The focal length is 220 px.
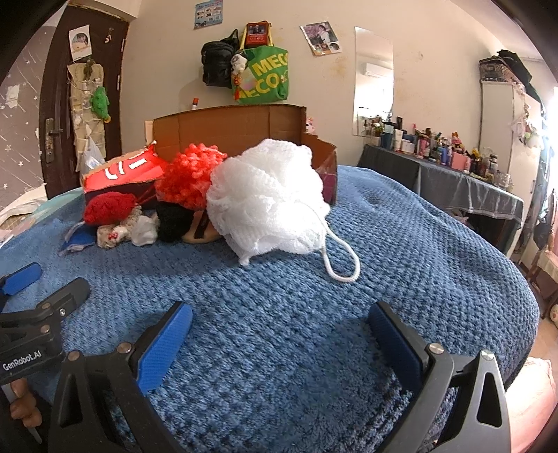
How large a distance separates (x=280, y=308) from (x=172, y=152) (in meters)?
0.469

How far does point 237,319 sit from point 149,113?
5.493ft

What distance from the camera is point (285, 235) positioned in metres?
0.137

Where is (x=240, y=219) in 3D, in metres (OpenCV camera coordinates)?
(-0.025, -0.014, 0.133)

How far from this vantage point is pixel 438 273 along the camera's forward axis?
0.135 metres

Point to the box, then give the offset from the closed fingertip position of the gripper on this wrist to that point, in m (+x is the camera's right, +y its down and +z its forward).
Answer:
(227,128), offset (-0.116, -0.284, 0.281)

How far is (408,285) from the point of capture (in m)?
0.124

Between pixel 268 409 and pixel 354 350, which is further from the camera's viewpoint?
pixel 354 350

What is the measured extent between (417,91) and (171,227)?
1776 millimetres

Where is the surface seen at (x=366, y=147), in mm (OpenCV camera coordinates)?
(571, -624, 1238)

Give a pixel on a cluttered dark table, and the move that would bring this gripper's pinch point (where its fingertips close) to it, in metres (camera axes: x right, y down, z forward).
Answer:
(453, 181), offset (0.804, -0.316, 0.589)

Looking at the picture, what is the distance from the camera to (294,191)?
0.135m

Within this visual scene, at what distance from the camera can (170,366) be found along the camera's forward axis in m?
0.075

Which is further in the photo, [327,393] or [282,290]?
[282,290]

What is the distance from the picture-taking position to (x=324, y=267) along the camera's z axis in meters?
0.147

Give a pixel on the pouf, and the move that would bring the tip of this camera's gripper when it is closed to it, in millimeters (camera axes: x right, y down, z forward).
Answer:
[268, 198], offset (-8, -63, -1)

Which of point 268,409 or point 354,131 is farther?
point 354,131

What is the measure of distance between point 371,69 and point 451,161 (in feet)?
2.717

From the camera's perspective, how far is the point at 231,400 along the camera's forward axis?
0.066 metres

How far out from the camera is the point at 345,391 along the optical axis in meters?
0.069
